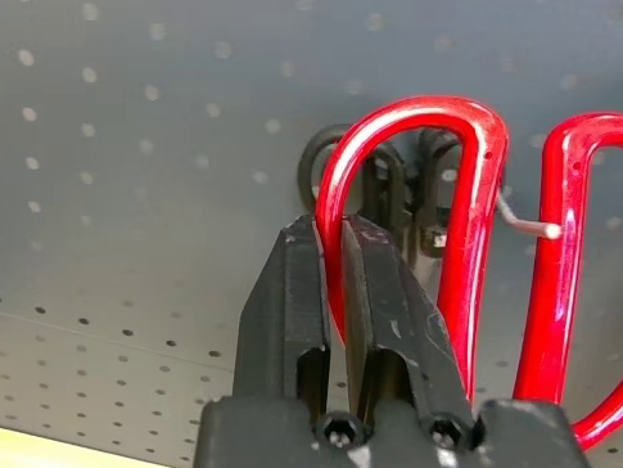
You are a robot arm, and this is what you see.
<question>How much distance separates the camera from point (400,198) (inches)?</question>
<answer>Point (400,198) sits about 7 inches away.</answer>
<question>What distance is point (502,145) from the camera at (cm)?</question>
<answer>About 11 centimetres.</answer>
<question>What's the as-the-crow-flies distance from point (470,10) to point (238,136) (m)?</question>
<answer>About 0.10 metres, straight-line.</answer>
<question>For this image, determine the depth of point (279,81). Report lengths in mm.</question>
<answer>Depth: 185 millimetres.</answer>
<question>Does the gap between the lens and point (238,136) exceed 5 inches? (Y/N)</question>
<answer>Y</answer>
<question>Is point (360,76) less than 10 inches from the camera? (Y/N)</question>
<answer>Y</answer>
